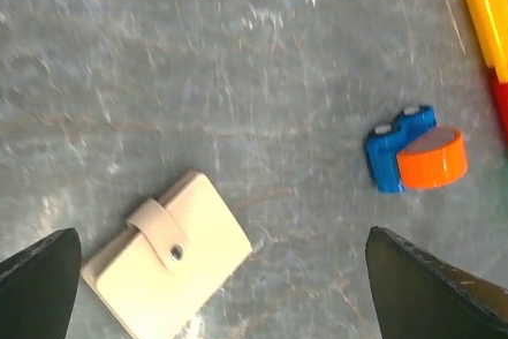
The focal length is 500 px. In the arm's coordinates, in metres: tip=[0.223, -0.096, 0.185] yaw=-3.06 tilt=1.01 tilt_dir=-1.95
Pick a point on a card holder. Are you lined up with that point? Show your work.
Card holder: at (154, 275)
Where the gripper would land if it went straight down: (49, 204)
Offset right in the image ≈ 0.059 m
Offset up in the image ≈ -0.046 m
Image right, in the arm's axes = (cos(yaw), sin(yaw)) = (cos(-3.06), sin(-3.06)) = (-0.997, -0.082)
Image up, in the arm's axes = (-sin(yaw), cos(yaw)) = (0.082, -0.997)
Move = offset right * image right + offset up * image up = 0.059 * (-0.997, -0.082) + (-0.046) * (0.082, -0.997) = (-0.063, 0.041) m
Target = tip + move = (0.223, -0.096) + (-0.063, 0.041) = (0.160, -0.055) m
Distance to move = sqrt((-0.063)^2 + 0.041^2) = 0.075 m
Lined up (within 0.02 m)? 0.075 >= 0.02, so no
